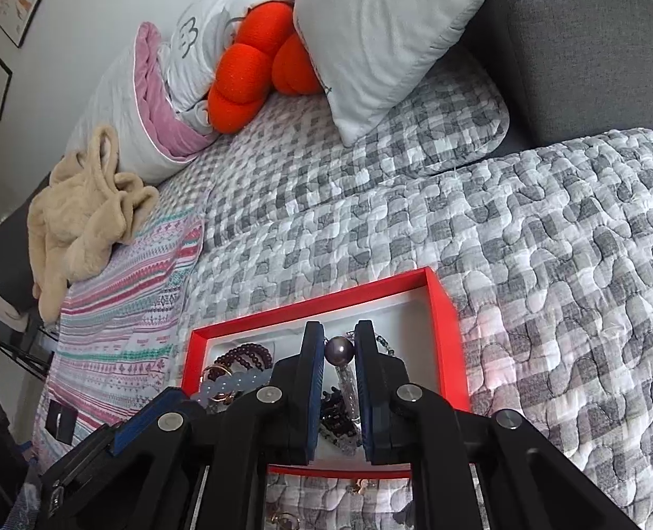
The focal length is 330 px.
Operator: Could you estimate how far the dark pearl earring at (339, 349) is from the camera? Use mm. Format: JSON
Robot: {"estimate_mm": 117}
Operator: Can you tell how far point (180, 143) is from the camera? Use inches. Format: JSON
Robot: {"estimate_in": 29.0}
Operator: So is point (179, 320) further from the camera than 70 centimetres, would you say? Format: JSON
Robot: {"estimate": false}
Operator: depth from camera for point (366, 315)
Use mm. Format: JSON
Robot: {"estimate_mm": 168}
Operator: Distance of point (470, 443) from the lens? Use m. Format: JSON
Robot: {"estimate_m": 0.063}
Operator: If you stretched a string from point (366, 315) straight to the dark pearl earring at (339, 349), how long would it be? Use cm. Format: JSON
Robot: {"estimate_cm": 5.4}
